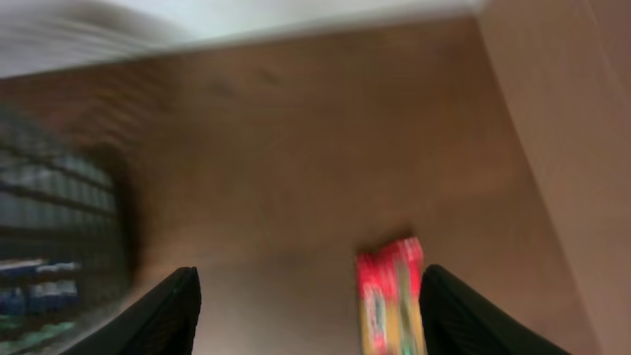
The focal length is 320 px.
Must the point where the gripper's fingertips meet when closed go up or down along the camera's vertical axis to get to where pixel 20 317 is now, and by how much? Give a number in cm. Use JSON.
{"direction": "down", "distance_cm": 6.6}

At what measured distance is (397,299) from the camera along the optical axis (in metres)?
0.419

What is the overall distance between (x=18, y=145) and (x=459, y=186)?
53.3 cm

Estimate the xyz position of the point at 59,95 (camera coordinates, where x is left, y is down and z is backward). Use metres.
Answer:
(0.401, -0.128, -0.502)

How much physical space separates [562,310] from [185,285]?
574 mm

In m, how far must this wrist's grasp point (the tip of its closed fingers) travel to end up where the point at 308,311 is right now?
0.385

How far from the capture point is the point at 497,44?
20.86 inches

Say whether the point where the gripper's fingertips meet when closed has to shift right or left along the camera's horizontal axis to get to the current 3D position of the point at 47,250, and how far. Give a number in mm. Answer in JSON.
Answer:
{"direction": "left", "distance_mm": 226}

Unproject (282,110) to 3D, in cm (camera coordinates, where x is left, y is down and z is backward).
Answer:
(4.8, -10.4, -51.1)

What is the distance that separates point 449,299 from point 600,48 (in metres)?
0.469

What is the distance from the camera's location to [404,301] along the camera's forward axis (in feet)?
1.378

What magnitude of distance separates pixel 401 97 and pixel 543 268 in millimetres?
339

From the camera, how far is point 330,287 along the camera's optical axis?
456 mm

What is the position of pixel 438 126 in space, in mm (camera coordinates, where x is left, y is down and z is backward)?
(-204, -80, -518)

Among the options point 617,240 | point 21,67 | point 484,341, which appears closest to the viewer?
point 484,341

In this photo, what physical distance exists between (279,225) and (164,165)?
0.651 feet

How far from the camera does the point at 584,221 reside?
443mm

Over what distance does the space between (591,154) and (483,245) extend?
182 mm

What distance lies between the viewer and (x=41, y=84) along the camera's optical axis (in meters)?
0.505

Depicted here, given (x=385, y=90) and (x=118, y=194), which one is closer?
(x=118, y=194)

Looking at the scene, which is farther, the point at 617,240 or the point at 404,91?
the point at 404,91

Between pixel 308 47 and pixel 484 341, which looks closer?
pixel 484 341

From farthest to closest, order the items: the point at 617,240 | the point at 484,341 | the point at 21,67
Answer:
the point at 21,67, the point at 617,240, the point at 484,341

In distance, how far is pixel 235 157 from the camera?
49.2 cm

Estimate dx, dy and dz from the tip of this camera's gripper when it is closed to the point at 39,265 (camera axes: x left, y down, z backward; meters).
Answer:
(0.221, 0.038, -0.162)

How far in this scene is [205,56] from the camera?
0.527m

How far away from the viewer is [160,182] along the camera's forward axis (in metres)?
0.478
